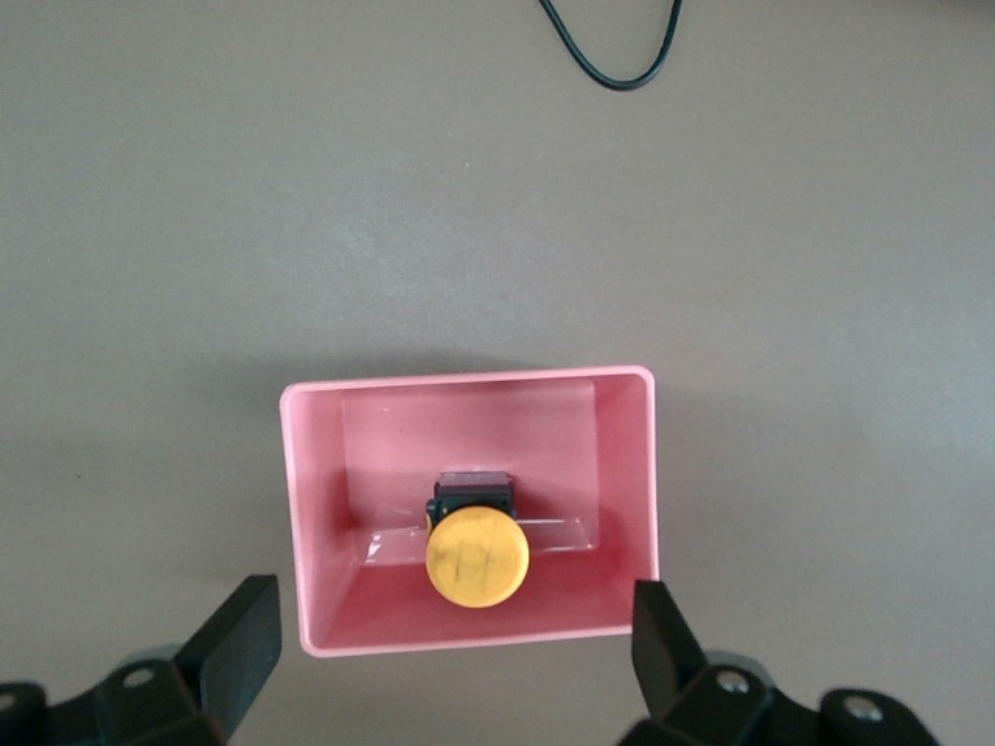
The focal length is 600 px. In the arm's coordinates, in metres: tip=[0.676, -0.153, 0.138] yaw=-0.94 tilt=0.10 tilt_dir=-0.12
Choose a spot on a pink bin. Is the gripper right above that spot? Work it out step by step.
Pink bin: at (367, 443)
Going straight down, the gripper lands at: (460, 530)
Offset right in the picture ≈ -0.045 m
Offset up in the picture ≈ 0.021 m
Picture right, in the arm's axes = (cos(yaw), sin(yaw)) = (cos(-0.94), sin(-0.94)) = (0.590, -0.808)
Picture up, in the arm's axes = (-sin(yaw), cos(yaw)) = (0.808, 0.590)
Move = offset right × picture right + offset up × picture up = -0.045 × (0.590, -0.808) + 0.021 × (0.808, 0.590) = (-0.010, 0.049) m
Target = tip + move = (0.676, -0.153) + (-0.010, 0.049) = (0.666, -0.104) m
Distance to move = √((-0.010)² + 0.049²) = 0.050 m
Lined up (within 0.02 m)? 0.050 ≥ 0.02, so no
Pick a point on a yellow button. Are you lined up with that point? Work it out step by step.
Yellow button: at (478, 547)
Going straight down, the gripper lands at: (460, 530)
Offset right in the picture ≈ 0.007 m
Offset up in the picture ≈ -0.006 m
Picture right, in the arm's axes = (cos(yaw), sin(yaw)) = (cos(-0.94), sin(-0.94)) = (0.590, -0.808)
Picture up, in the arm's axes = (-sin(yaw), cos(yaw)) = (0.808, 0.590)
Move = offset right × picture right + offset up × picture up = 0.007 × (0.590, -0.808) + (-0.006) × (0.808, 0.590) = (-0.001, -0.009) m
Target = tip + move = (0.676, -0.153) + (-0.001, -0.009) = (0.675, -0.162) m
Distance to move = √((-0.001)² + (-0.009)²) = 0.009 m
Lined up (within 0.02 m)? 0.009 < 0.02, so yes
